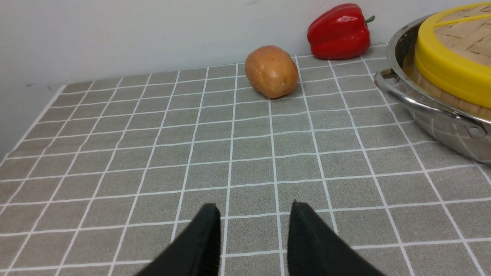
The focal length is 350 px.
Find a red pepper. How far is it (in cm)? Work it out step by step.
Location: (338, 33)
Edges: (307, 31), (369, 31)
Size in pixels = 369 − 307 = 62 px
Actual size ≈ 8.5 cm
Depth = focal length × actual size / size in pixels = 350 × 8.5 / 62 = 48.0 cm
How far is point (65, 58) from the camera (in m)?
0.546
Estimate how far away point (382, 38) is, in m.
0.549
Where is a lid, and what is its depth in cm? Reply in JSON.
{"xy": [452, 56], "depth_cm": 30.1}
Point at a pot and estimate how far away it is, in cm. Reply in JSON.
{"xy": [457, 127], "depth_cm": 29.2}
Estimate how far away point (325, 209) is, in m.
0.303
